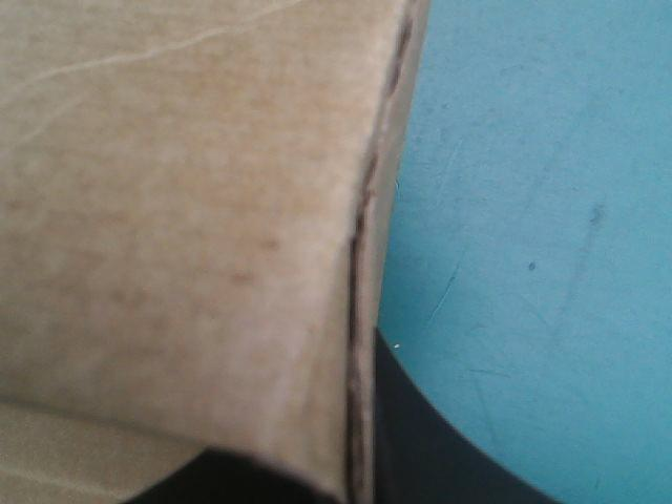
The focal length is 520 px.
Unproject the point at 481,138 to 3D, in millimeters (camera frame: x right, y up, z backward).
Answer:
(70, 43, -248)

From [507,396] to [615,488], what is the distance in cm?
6.4

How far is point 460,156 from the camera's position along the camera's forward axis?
0.814 ft

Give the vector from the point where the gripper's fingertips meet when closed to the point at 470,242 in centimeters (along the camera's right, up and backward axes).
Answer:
(6.3, 2.5, -12.5)

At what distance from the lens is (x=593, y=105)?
24.3 cm

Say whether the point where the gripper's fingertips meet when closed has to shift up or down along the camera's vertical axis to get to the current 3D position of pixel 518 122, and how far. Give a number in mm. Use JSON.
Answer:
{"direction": "up", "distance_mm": 82}

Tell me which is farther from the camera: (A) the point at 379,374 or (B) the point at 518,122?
(B) the point at 518,122

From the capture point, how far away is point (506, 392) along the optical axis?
0.808ft

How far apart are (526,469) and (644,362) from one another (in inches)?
2.90

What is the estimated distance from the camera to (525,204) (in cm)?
24.6

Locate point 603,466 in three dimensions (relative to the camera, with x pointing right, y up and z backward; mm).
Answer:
(124, -111, -243)

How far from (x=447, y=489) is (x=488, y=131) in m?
0.210

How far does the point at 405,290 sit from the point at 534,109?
10.5 cm

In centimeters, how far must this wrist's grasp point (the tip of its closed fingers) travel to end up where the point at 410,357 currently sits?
13.5

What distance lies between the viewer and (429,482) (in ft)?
0.208

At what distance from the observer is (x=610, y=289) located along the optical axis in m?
0.243

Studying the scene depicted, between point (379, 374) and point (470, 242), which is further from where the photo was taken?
point (470, 242)

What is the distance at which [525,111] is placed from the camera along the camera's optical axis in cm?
24.6

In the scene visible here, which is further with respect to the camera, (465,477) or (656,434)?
(656,434)

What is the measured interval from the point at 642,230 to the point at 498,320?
7.8 centimetres

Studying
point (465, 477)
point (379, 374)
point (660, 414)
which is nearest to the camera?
point (465, 477)

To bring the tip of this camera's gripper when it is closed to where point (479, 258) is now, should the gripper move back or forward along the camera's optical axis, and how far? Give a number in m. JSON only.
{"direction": "forward", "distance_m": 0.125}

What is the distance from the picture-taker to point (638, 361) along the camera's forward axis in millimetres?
242

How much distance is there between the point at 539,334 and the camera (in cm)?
24.5

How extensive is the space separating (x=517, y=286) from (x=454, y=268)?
30mm

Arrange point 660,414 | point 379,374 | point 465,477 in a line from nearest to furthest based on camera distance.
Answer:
point 465,477, point 379,374, point 660,414

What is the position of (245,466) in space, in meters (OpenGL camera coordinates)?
(-0.012, -0.031, -0.067)
